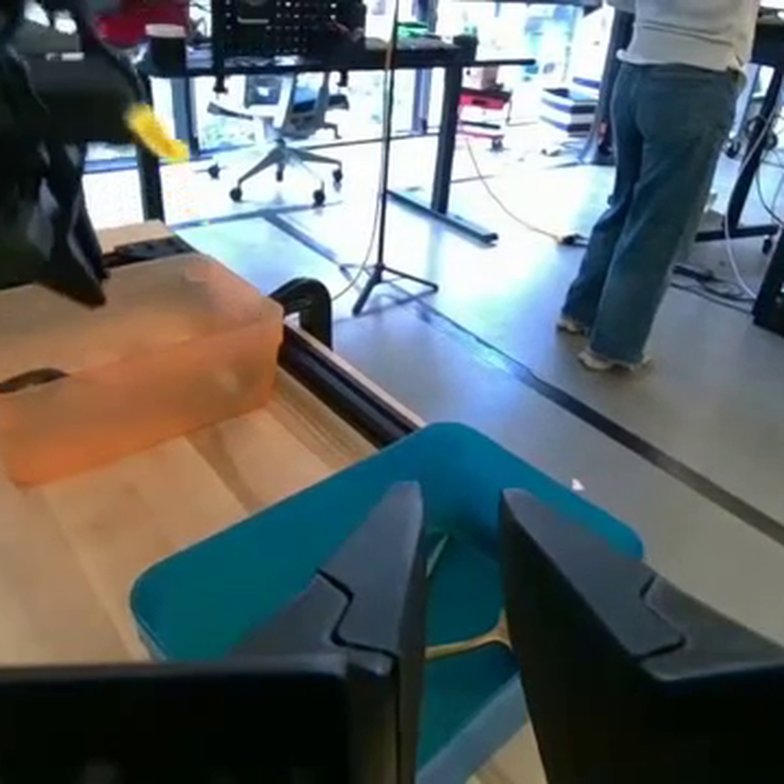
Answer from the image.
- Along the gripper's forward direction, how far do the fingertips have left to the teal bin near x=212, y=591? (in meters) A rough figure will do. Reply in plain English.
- Along where the gripper points, the separation between its tips and the teal bin near x=212, y=591 is 0.15 meters.
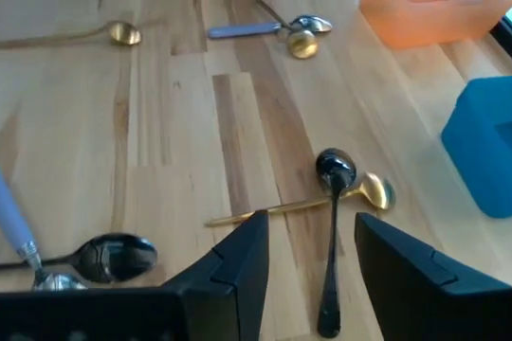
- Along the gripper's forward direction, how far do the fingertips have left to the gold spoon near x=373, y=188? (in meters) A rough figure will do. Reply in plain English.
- Along where the gripper points, the separation between its tips and the gold spoon near x=373, y=188 is 0.17 meters.
